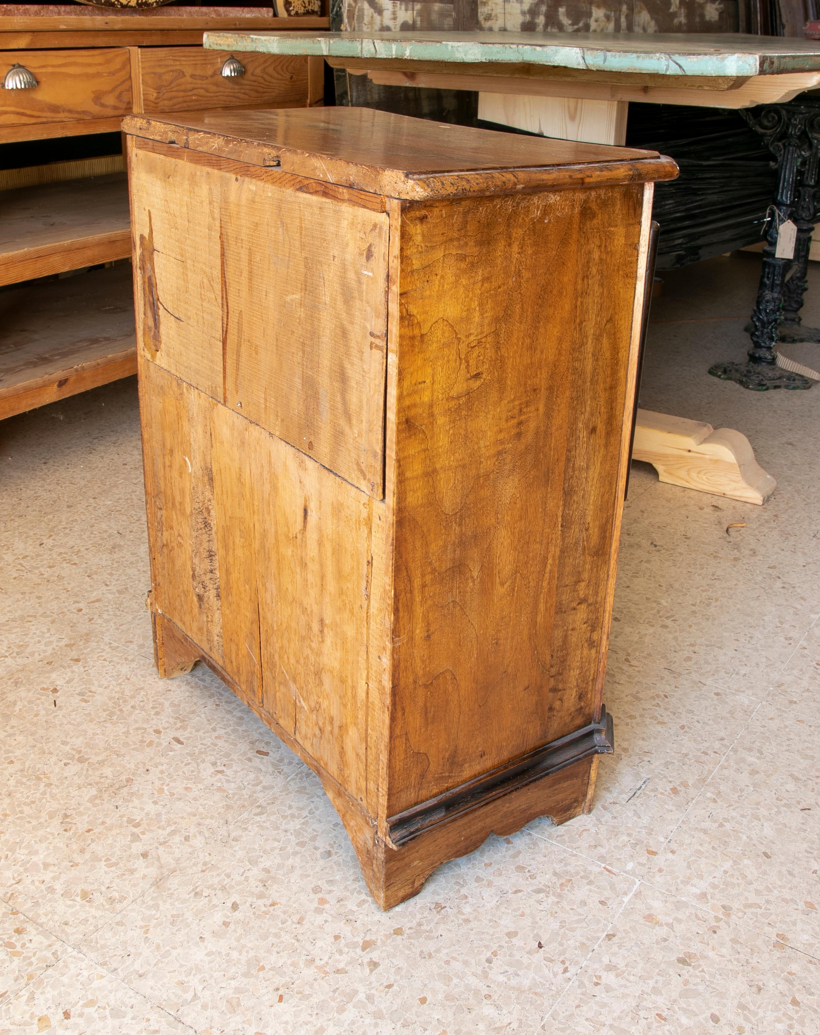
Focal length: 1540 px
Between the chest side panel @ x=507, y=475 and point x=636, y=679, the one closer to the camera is the chest side panel @ x=507, y=475.
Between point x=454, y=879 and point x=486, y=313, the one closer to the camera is point x=486, y=313.
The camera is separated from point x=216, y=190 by 1.6 meters.
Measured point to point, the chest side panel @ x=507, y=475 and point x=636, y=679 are 0.6 meters apart.
